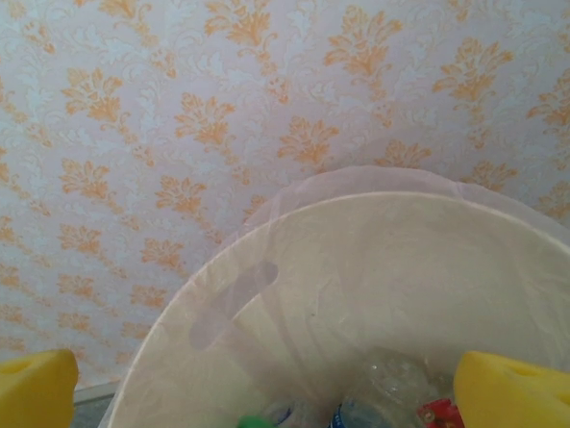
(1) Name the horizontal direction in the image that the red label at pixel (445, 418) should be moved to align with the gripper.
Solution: Left.
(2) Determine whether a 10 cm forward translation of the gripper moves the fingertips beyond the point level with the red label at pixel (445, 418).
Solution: No.
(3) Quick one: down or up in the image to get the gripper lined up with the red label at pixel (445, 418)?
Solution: Down.
